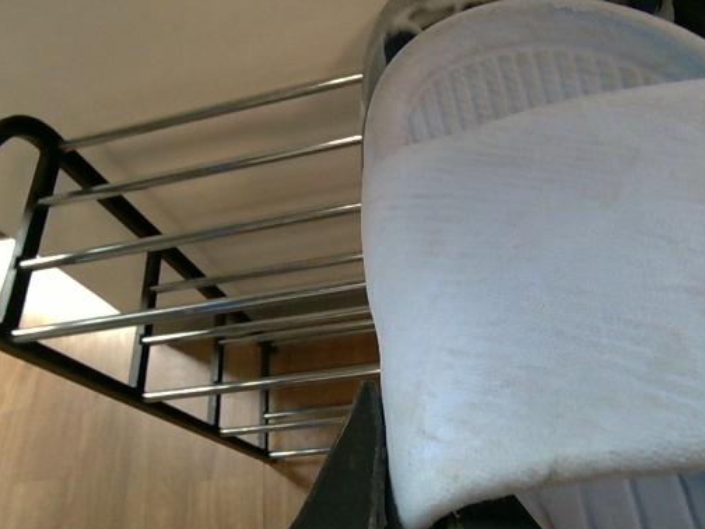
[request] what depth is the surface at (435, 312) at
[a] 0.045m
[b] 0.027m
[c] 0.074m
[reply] [c]
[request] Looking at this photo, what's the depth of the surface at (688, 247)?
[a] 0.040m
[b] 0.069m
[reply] [b]
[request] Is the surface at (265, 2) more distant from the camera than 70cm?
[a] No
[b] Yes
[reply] [a]
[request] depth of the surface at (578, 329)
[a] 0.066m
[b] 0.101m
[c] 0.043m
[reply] [a]
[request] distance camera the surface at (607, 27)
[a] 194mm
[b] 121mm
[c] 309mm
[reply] [b]
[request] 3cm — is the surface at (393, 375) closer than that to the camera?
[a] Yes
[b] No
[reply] [b]
